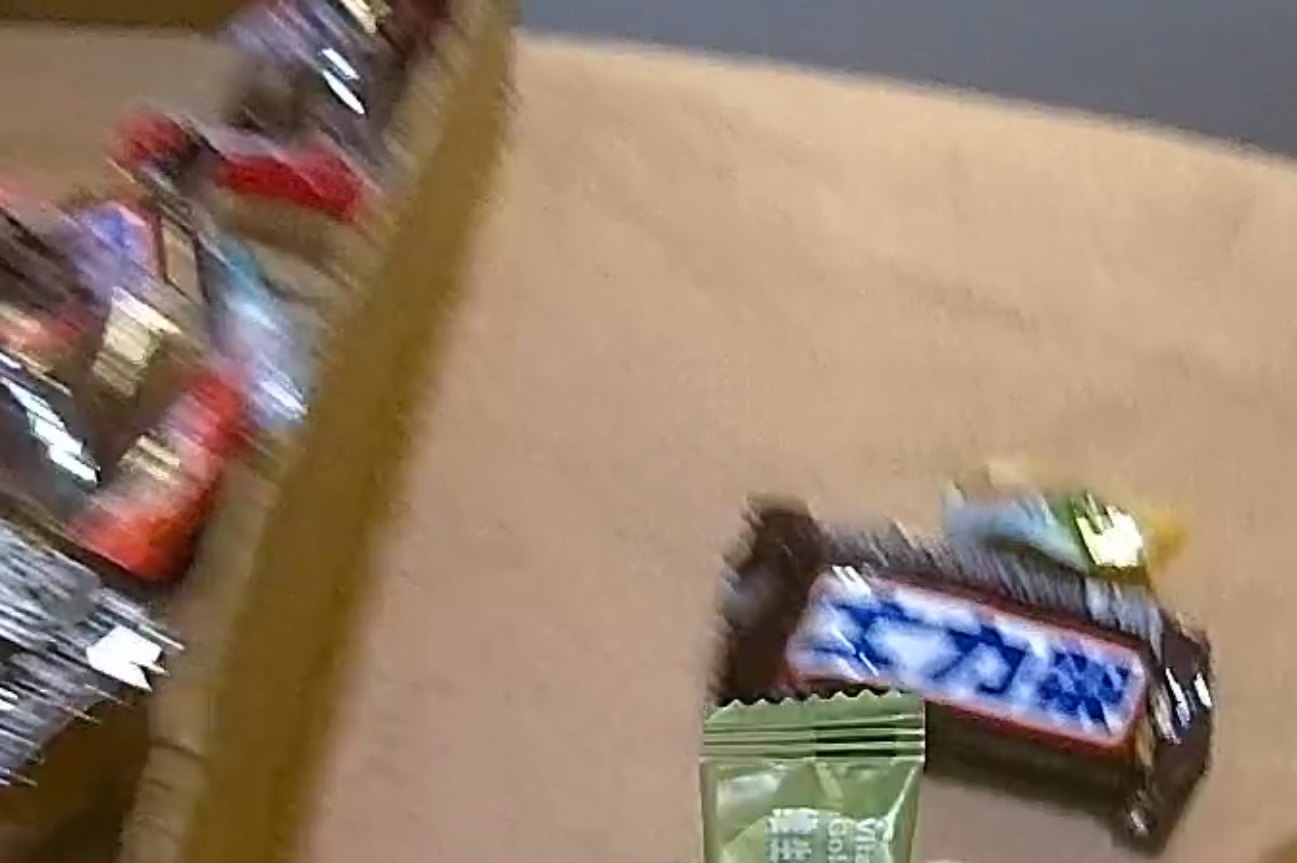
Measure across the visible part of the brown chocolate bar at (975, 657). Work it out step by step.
Actual span ~ 8.1 cm
Edges: (729, 570), (1209, 741)
Span in pixels = sqrt((1209 - 729)**2 + (741 - 570)**2) = 510 px
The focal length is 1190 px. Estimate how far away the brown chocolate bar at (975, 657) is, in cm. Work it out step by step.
Depth = focal length * actual span / span in pixels = 1190 * 8.1 / 510 = 18.9 cm
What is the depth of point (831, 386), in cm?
21.2
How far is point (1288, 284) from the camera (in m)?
0.262
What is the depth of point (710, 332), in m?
0.212
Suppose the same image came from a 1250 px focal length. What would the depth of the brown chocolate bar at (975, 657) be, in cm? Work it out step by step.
Depth = focal length * actual span / span in pixels = 1250 * 8.1 / 510 = 19.9 cm
